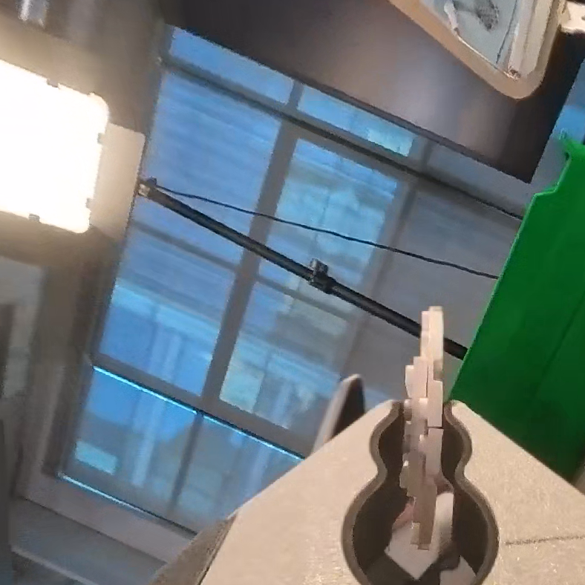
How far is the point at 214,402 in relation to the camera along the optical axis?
3.39 metres

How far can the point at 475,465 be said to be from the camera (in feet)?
0.33

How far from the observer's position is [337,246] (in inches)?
122.81

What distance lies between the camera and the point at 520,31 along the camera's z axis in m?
0.51

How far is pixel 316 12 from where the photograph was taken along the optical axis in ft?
5.21

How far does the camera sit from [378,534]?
0.10 m

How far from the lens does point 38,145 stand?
1096mm
